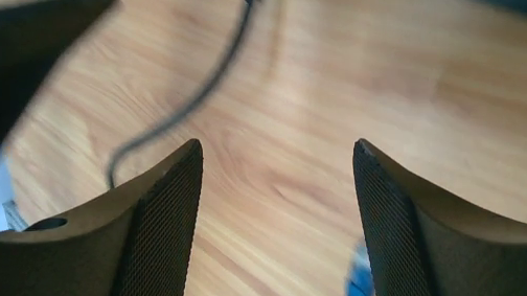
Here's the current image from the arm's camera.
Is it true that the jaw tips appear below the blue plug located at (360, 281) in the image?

No.

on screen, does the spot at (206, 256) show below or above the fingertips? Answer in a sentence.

In the photo, the spot at (206, 256) is below the fingertips.

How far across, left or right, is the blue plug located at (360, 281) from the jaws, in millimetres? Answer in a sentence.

Laterally, the blue plug located at (360, 281) lies away from the gripper tips by 43 millimetres to the right.

